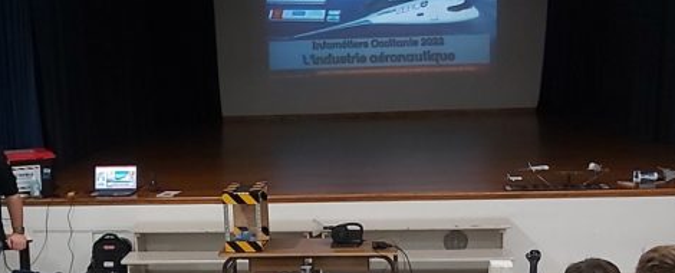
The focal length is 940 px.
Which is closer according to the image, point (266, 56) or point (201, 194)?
point (201, 194)

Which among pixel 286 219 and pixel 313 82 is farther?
pixel 313 82

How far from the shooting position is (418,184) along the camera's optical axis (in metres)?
6.46

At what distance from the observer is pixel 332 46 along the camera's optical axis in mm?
10750

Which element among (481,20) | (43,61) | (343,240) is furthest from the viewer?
(481,20)

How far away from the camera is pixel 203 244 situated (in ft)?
19.6

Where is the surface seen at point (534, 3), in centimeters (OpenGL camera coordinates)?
(230, 156, -1130)

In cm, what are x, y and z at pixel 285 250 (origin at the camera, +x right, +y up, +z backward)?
(-29, -62, -513)

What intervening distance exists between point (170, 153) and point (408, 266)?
3.72m

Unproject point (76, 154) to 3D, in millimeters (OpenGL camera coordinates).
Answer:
(-2308, -159, -8208)

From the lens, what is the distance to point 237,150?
8791 millimetres

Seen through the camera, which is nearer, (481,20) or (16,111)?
(16,111)

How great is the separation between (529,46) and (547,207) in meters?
5.61

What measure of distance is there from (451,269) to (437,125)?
14.8ft

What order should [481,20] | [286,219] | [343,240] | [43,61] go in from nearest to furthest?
[343,240] < [286,219] < [43,61] < [481,20]

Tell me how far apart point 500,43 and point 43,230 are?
6613mm

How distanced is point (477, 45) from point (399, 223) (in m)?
5.28

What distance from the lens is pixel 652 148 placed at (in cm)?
818

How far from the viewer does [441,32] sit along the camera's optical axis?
1067 cm

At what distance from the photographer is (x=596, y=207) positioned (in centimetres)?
602

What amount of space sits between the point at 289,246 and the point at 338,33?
5.67 m

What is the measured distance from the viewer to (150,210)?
239 inches

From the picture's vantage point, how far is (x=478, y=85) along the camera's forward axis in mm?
11254
